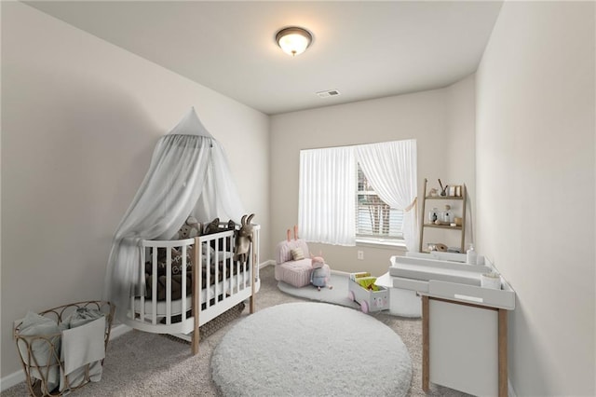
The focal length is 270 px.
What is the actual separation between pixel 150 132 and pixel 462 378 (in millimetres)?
3317

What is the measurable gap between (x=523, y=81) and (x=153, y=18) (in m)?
2.57

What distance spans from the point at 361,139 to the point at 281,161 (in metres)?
1.42

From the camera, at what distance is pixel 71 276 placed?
86.3 inches

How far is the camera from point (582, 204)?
0.95m

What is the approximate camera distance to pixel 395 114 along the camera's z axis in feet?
12.3

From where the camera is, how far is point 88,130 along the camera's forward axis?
227 centimetres

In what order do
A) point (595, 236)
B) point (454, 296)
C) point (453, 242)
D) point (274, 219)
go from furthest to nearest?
point (274, 219) > point (453, 242) > point (454, 296) > point (595, 236)

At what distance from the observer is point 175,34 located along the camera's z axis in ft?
7.41

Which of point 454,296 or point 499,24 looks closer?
point 454,296

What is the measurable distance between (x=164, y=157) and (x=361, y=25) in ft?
6.67

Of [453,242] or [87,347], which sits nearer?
[87,347]

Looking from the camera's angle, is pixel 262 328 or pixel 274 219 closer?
pixel 262 328

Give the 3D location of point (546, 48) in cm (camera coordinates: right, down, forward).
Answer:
(115, -69, 123)

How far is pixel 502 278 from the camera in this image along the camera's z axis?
1.88m

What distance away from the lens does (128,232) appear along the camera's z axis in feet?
7.22

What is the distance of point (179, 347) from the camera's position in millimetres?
2252

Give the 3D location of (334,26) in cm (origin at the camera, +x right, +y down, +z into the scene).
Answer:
(30, -138, 214)

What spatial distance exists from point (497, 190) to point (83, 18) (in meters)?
3.48

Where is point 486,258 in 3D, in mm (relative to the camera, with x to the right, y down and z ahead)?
(1672, 533, 2361)

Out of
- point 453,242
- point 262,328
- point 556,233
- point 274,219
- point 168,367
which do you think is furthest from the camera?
point 274,219

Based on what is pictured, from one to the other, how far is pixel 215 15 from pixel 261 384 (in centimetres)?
265

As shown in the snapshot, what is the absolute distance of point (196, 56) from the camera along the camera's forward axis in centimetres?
263
